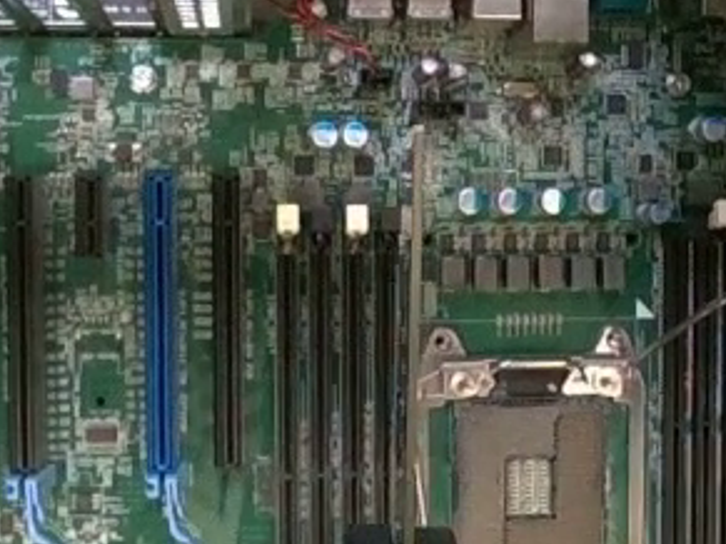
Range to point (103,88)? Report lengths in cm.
29.8 centimeters.
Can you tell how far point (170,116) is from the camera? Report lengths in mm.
301 millimeters.
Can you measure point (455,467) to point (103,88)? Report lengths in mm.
161 millimeters.
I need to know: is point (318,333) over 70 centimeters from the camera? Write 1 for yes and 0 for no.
0
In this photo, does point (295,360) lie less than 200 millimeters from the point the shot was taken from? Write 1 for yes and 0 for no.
0
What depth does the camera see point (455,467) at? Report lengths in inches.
12.3 inches.
